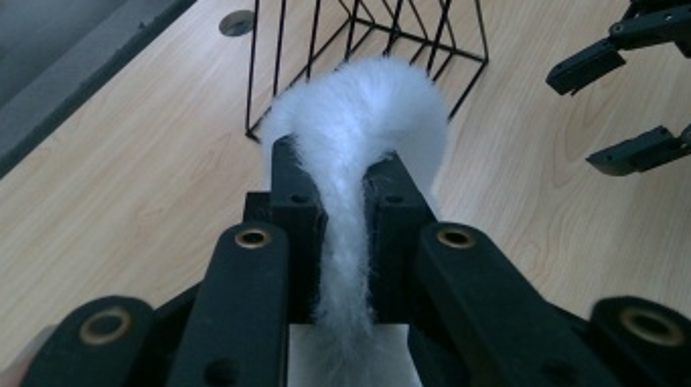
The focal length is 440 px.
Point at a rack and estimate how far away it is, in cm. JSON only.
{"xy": [371, 13], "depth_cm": 50.3}
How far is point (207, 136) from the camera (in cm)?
44.3
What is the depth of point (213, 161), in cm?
42.5
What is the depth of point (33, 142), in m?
1.358
